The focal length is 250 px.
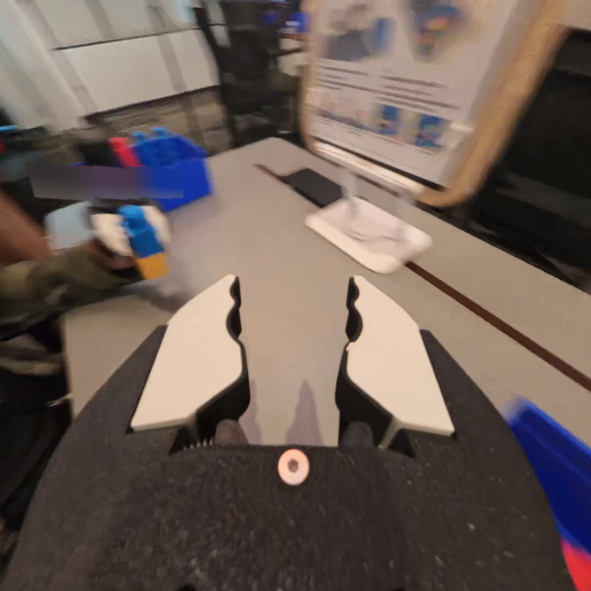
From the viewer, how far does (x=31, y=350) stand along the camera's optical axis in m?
0.432

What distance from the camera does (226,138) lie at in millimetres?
2972

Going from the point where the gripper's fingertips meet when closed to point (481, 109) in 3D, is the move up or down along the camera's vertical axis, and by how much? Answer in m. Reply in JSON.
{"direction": "up", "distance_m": 0.198}

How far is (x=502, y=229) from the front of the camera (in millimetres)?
1028

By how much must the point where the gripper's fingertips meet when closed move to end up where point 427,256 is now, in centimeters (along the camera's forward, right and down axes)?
(35.1, 26.3, -6.9)

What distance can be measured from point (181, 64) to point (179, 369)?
5.726 metres

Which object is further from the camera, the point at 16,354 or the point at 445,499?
the point at 16,354

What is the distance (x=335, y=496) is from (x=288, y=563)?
0.47 inches

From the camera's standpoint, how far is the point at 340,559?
0.039 m

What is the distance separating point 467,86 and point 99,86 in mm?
5413

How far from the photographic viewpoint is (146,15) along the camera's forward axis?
3.561 metres

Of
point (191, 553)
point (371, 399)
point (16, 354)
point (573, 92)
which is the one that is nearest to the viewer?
point (191, 553)

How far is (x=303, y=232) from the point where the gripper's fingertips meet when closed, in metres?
0.442

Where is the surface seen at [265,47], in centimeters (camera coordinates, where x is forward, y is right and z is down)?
(200.9, -24.3, -200.6)

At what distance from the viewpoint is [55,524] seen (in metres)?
0.044

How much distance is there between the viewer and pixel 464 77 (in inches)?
10.88

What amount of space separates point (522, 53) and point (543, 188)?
0.923m

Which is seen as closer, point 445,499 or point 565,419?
point 445,499

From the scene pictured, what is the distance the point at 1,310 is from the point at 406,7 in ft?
2.412

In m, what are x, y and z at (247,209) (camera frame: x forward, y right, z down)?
(0.638, -0.124, -0.221)

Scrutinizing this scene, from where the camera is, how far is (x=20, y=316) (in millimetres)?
435

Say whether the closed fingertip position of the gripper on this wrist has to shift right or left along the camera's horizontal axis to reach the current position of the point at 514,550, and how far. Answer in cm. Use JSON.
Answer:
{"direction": "right", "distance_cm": 3.7}

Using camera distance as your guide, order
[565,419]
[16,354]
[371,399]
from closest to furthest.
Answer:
[371,399] < [565,419] < [16,354]

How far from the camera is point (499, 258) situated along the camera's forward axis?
1.568 feet

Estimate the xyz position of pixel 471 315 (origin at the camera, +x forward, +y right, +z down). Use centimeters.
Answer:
(40.4, 28.7, 3.2)

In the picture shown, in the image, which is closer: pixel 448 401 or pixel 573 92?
pixel 448 401

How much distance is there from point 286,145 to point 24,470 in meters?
0.995
